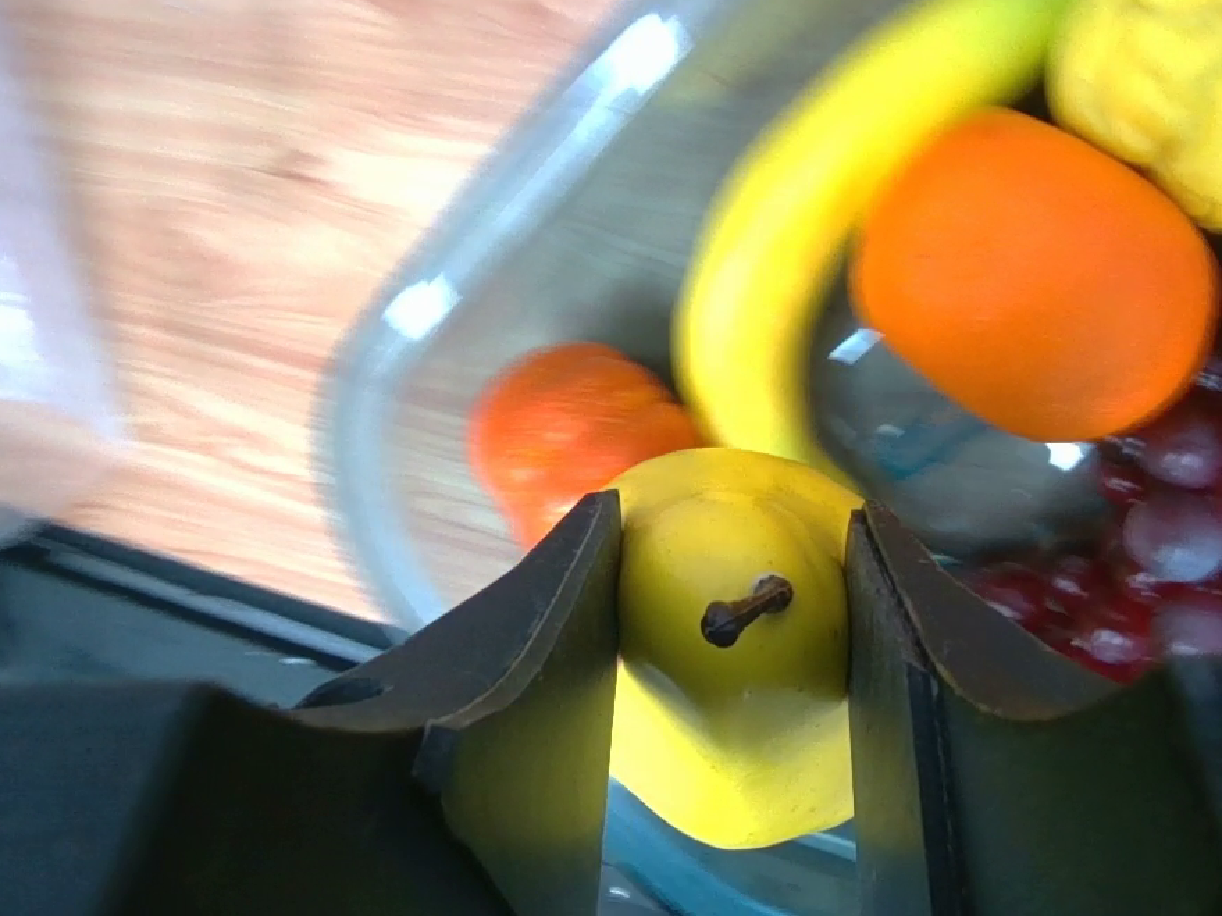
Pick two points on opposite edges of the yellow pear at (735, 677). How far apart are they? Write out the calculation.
True span ~ 6.4 cm
Opposite edges: (735, 848), (737, 451)
Apparent span = sqrt((737 - 735)**2 + (848 - 451)**2) = 397 px
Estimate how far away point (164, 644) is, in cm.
46.0
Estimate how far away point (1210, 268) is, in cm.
17.4
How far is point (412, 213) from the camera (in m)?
0.299
